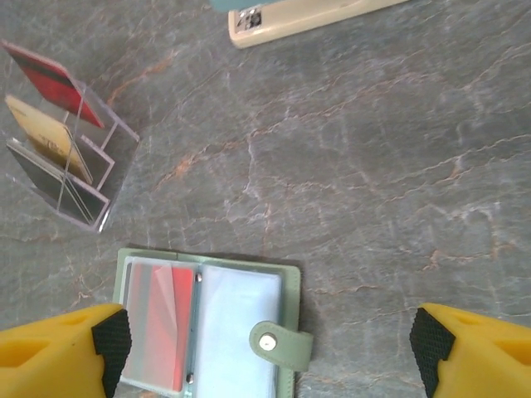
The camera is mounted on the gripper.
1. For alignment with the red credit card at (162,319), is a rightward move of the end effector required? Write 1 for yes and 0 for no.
0
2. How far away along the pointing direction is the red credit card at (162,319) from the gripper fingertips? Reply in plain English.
To be level with the red credit card at (162,319), the gripper must still advance 4.2 in.
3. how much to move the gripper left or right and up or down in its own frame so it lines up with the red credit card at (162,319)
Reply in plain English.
The sideways and vertical offset from the gripper's axis to the red credit card at (162,319) is 3.1 in left and 4.5 in down.
